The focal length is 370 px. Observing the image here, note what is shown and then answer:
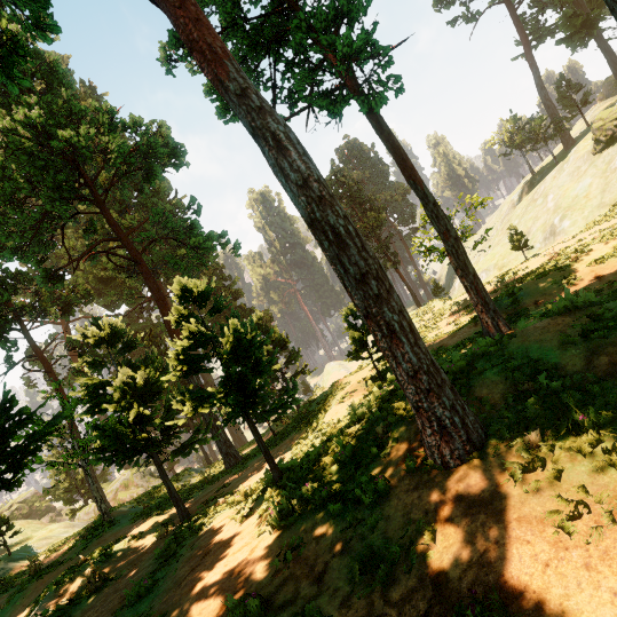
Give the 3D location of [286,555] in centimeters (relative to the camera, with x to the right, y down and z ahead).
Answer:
(-38, 447, 679)

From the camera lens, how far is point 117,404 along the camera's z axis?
1389 centimetres

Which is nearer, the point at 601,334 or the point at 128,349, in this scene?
the point at 601,334

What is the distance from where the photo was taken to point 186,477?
96.8 feet

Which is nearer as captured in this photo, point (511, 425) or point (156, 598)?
point (511, 425)

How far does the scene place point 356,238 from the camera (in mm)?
5868

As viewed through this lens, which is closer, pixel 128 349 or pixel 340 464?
pixel 340 464

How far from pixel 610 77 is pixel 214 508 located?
9203 centimetres

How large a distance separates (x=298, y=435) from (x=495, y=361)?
41.0ft

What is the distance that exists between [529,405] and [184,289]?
831 cm

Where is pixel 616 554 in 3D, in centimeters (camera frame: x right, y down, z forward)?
(297, 237, 351)

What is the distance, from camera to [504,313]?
14.9 m

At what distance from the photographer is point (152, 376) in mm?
14405

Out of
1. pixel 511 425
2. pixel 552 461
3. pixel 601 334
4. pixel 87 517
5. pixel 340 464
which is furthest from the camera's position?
pixel 87 517

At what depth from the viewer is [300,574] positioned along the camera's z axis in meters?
6.23

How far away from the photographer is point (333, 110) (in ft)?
32.5

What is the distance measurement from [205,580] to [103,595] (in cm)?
605

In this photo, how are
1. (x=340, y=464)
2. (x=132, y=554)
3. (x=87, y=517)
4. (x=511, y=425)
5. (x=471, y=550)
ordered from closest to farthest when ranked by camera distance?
(x=471, y=550) → (x=511, y=425) → (x=340, y=464) → (x=132, y=554) → (x=87, y=517)

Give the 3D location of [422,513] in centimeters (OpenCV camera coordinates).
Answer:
(172, 306, 553)

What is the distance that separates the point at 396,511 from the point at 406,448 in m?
1.55

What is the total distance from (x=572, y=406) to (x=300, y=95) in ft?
32.4

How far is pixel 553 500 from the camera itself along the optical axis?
4.41 meters

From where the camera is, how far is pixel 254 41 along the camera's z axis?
13363 mm
